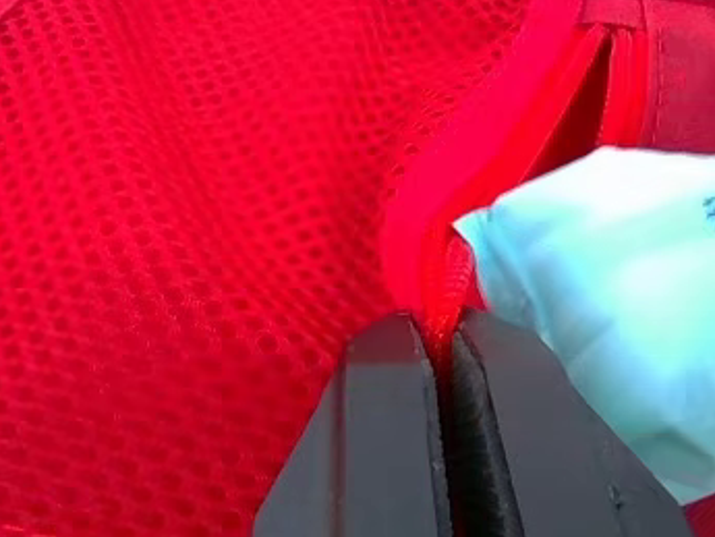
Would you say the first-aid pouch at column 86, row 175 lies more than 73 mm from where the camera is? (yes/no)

Yes.

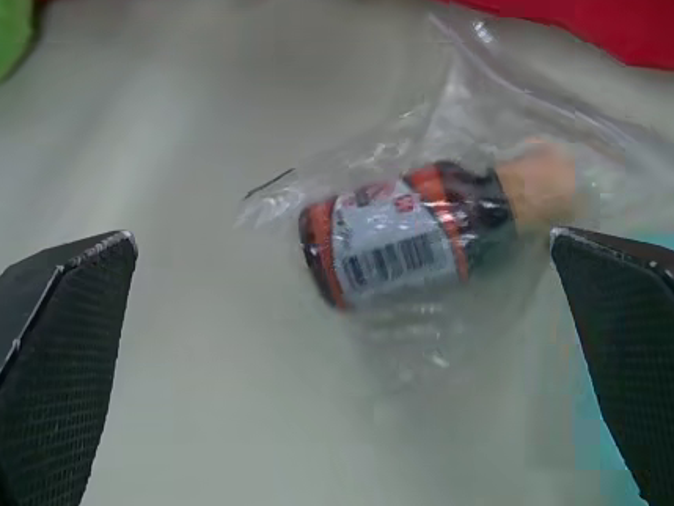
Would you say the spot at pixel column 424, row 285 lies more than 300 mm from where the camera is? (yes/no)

No.

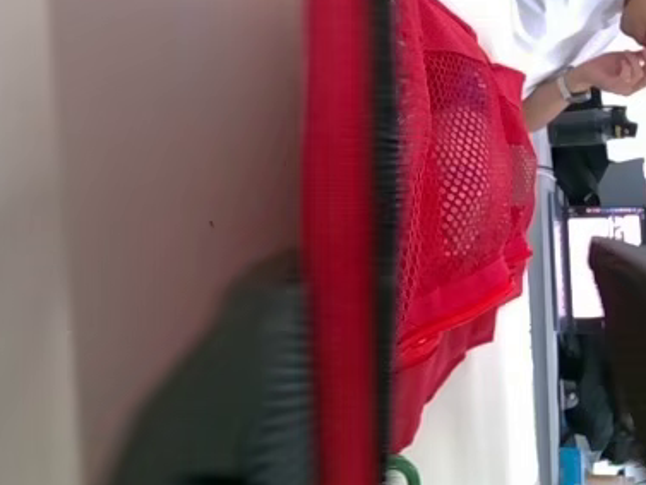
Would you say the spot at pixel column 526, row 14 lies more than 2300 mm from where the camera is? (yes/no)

No.

